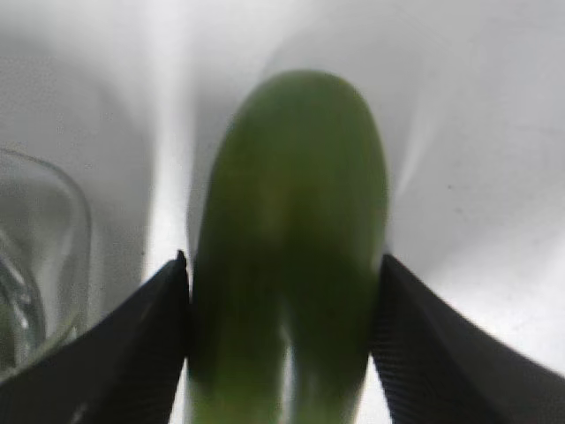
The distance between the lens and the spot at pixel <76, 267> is 13.2 cm.
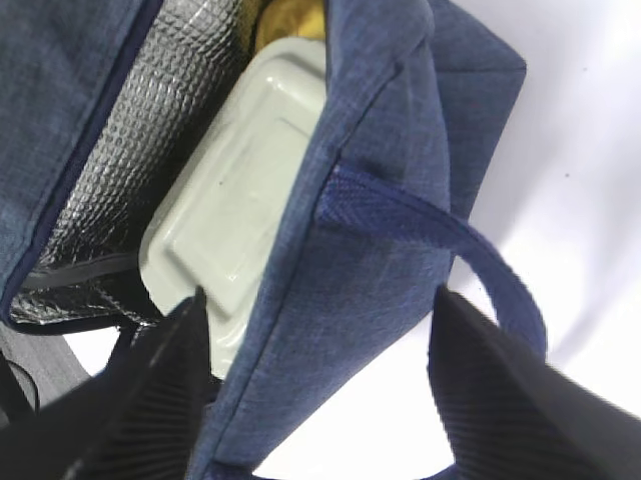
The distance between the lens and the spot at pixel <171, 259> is 24.1 cm.
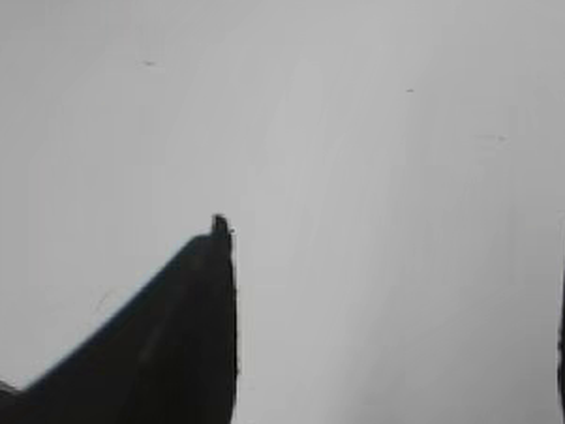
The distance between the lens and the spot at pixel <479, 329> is 34.2 cm.
